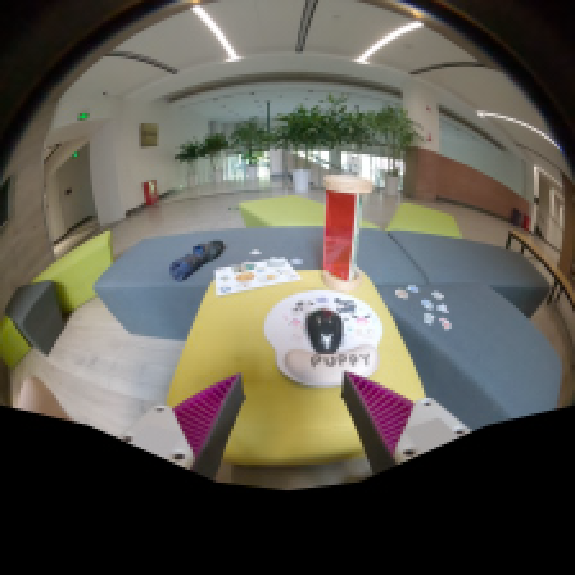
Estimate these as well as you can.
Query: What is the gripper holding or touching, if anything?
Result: The gripper is open and isn't holding anything.
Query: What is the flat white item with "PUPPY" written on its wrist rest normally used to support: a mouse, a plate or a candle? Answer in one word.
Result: Mouse
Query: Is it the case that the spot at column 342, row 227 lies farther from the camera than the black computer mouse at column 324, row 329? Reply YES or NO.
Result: YES
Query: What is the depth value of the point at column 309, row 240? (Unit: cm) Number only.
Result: 89
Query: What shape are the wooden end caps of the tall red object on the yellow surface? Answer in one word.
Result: Round
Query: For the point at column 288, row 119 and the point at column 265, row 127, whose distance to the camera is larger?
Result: point at column 265, row 127
